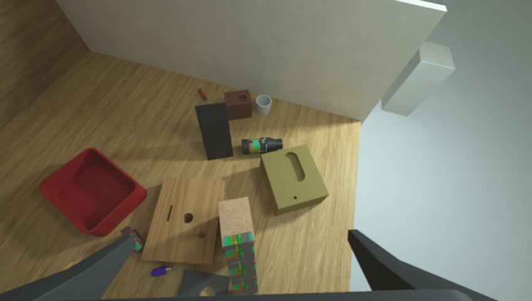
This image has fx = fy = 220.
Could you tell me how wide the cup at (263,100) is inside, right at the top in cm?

4.1 cm.

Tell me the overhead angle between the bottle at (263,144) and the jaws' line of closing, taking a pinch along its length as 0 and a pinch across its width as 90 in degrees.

7°.

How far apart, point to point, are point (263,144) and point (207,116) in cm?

15.7 cm.

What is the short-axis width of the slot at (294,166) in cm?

3.3 cm.

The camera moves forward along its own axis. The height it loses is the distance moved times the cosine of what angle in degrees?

30°.

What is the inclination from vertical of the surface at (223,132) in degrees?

22°.

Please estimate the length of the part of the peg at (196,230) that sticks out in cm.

5.7 cm.

